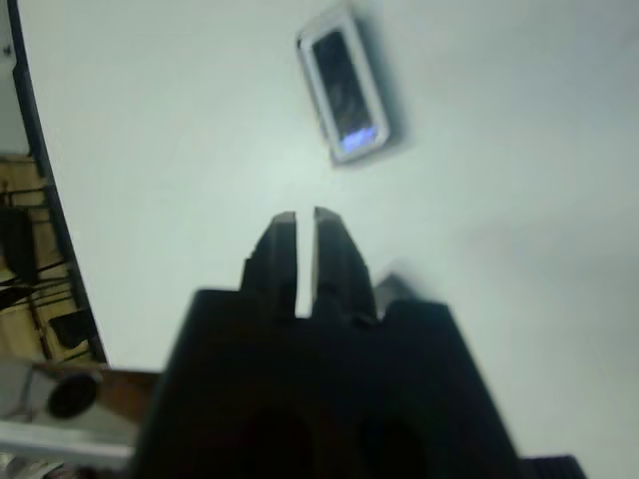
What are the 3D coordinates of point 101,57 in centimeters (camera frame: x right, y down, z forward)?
(-28.3, -25.6, 40.2)

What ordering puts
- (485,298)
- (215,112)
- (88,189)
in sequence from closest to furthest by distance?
(485,298), (215,112), (88,189)

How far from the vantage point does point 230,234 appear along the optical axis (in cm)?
33.1

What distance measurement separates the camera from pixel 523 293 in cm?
19.5

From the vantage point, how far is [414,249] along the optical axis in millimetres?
227

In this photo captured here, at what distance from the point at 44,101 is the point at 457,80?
0.668 metres

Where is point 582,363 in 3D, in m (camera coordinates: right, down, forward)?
(0.178, 0.078, 0.183)

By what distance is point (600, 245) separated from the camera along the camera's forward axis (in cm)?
17.0

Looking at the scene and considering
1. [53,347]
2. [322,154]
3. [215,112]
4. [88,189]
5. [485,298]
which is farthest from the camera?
[53,347]

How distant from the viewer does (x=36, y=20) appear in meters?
0.491

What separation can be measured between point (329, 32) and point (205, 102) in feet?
0.521

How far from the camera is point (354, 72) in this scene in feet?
0.712

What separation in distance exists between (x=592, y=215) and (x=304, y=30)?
0.236 metres

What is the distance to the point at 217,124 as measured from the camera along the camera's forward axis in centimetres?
31.4

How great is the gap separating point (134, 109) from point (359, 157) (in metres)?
0.322

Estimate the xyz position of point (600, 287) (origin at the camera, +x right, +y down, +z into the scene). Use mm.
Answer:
(178, 28, 172)

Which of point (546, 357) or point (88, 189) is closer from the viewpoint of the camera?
point (546, 357)

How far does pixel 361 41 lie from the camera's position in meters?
0.214

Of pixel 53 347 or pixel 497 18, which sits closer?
pixel 497 18

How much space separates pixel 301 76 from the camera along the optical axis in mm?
256

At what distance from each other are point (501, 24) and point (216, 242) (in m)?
0.314

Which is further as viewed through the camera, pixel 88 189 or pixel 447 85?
pixel 88 189

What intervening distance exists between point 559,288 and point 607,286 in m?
0.024
